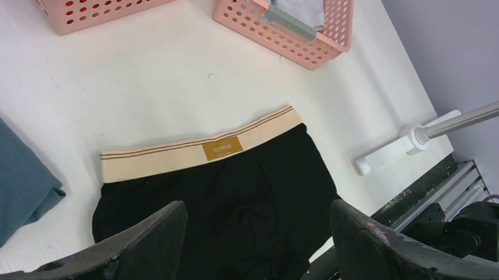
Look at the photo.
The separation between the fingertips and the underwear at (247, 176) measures 26.1 cm.
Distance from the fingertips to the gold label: 26.1 cm.
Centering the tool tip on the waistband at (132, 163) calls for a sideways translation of 14.6 cm left.
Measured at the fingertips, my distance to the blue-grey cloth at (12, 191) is 25.4 cm.
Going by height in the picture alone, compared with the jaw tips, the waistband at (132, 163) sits higher.
